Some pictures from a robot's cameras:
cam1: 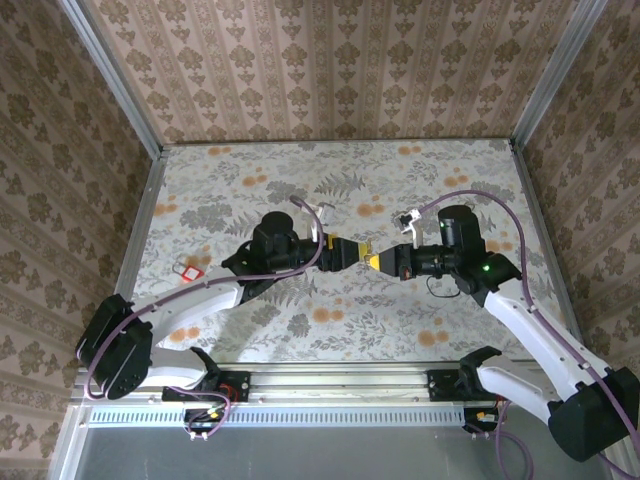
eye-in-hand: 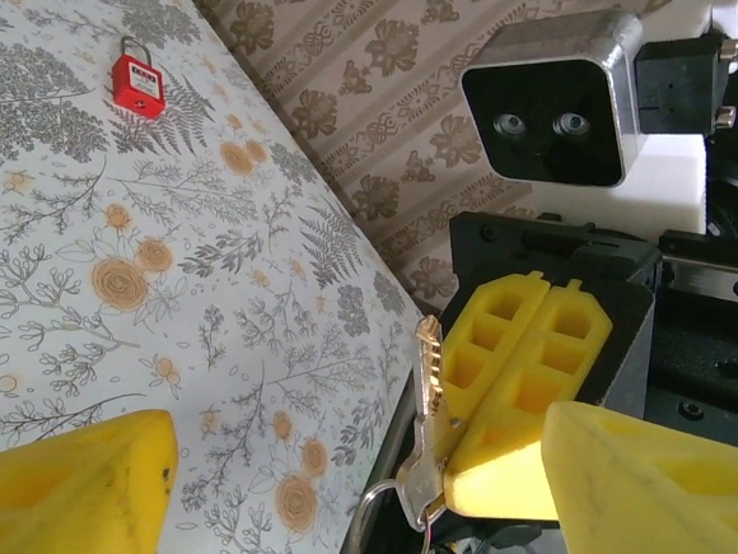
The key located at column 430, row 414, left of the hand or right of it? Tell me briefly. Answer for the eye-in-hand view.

Going by the photo, right.

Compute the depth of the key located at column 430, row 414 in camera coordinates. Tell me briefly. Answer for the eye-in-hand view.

11.9 centimetres from the camera.

